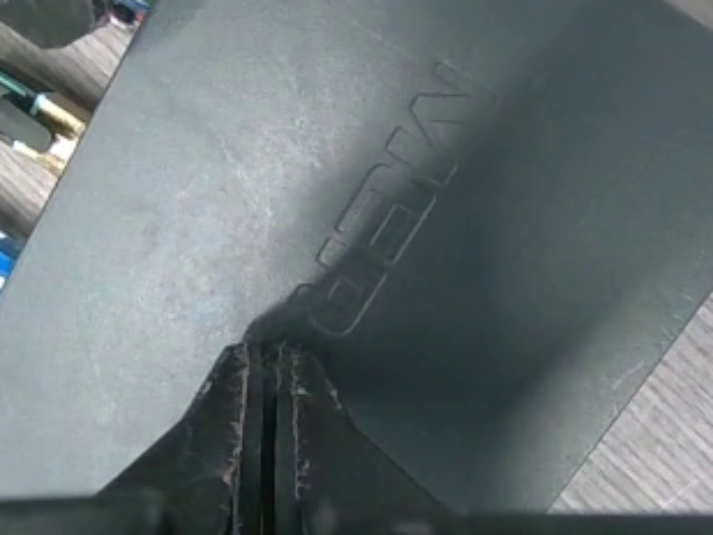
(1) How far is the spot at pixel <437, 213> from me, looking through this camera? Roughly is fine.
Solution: ~14cm
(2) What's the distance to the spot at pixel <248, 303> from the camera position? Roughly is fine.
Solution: ~15cm
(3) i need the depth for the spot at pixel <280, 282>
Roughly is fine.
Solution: ~15cm
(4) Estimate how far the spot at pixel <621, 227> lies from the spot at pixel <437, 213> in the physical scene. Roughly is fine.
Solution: ~3cm
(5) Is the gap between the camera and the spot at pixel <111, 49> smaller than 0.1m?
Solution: Nope
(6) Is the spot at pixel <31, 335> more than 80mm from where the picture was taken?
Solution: Yep
